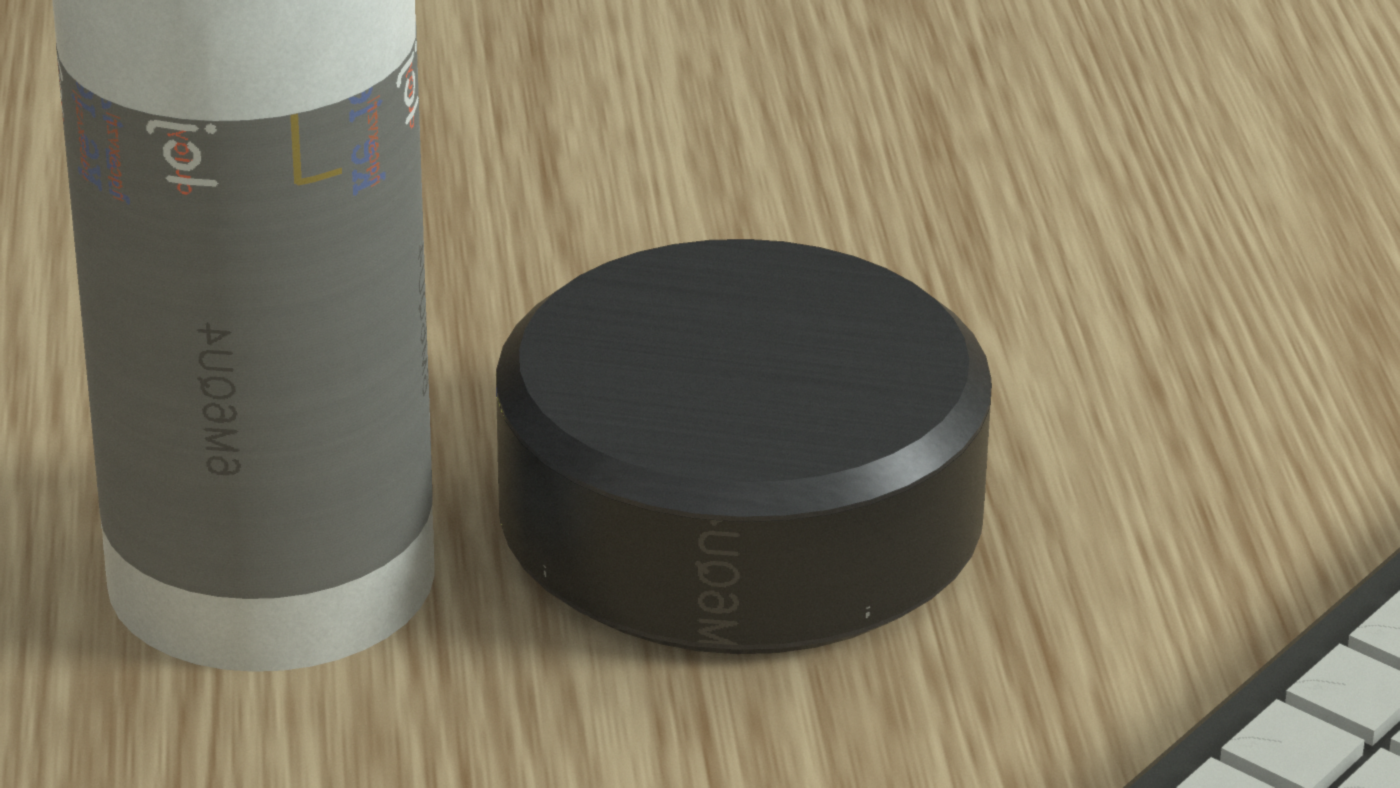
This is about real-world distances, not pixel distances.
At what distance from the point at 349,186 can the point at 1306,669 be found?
172mm

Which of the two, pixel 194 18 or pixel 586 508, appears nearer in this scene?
pixel 194 18

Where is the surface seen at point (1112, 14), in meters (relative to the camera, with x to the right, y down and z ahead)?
(0.090, -0.083, 0.828)

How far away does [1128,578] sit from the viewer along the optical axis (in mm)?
653

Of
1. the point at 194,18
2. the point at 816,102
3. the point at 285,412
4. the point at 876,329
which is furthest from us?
the point at 816,102

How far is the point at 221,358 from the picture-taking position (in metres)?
0.594

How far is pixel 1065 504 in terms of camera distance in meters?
0.671

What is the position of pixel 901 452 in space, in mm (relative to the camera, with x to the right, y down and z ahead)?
(33, 10, 623)

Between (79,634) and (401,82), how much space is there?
0.117 meters

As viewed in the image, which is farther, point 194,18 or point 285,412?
point 285,412

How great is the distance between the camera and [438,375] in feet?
2.311

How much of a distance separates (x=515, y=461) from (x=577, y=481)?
1.9 centimetres

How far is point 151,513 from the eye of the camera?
24.28 inches

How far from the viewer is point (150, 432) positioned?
60.7 centimetres

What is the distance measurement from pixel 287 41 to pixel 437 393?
0.472 feet

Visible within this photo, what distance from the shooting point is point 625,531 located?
2.037ft

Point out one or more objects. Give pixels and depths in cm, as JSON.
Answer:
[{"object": "can", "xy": [742, 445], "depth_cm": 62.3}]

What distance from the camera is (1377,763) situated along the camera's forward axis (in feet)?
1.916
